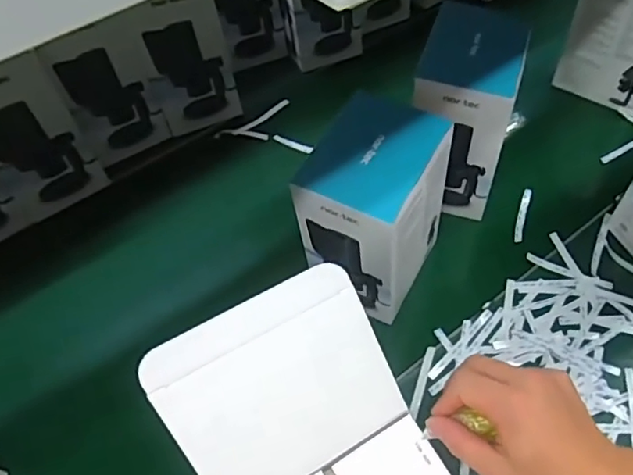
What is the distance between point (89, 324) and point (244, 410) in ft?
1.525

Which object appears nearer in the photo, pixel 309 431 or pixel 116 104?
pixel 309 431

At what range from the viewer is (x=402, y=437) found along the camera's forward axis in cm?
40.8

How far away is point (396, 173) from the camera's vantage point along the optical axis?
0.559 meters

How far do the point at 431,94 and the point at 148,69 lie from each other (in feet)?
1.329

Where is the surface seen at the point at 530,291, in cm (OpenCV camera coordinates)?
(28.3, 7.2, 70.7)

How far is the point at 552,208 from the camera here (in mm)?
1086

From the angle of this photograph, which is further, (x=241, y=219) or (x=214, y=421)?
(x=241, y=219)

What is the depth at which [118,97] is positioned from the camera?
2.717 feet

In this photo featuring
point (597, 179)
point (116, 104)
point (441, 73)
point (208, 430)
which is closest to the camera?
point (208, 430)

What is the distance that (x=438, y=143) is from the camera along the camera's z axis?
56.7 cm

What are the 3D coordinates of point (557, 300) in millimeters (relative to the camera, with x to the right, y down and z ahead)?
(316, 82, 695)

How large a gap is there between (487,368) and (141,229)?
648 millimetres

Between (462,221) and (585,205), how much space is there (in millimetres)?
399

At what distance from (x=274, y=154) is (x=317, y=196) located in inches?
14.28

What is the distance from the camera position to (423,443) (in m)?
0.403

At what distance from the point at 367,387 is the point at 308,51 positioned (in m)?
0.679

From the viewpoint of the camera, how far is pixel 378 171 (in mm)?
562

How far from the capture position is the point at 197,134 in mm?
916

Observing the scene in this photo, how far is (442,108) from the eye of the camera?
641 mm

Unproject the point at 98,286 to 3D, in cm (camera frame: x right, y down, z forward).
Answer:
(-29.8, 7.0, 82.3)

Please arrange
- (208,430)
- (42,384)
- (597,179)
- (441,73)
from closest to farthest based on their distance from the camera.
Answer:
(208,430)
(441,73)
(42,384)
(597,179)

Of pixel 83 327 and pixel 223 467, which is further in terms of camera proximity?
pixel 83 327
